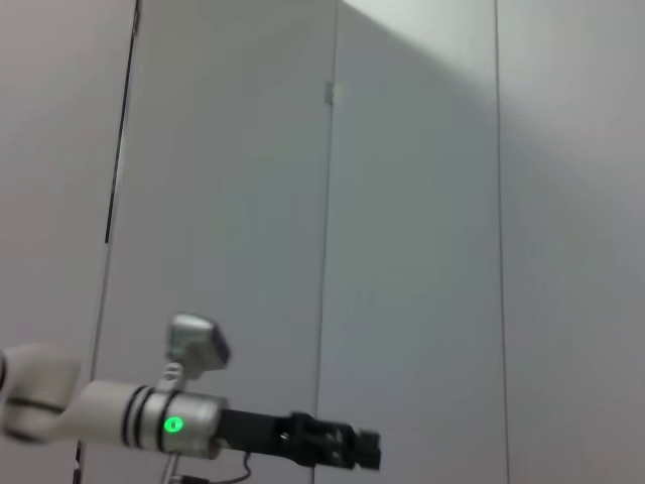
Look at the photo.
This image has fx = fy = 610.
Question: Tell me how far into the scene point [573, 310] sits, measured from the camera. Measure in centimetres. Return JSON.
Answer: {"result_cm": 68.0}

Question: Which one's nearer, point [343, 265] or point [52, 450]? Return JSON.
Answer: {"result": "point [52, 450]"}

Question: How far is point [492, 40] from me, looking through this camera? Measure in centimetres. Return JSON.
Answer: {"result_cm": 87.7}

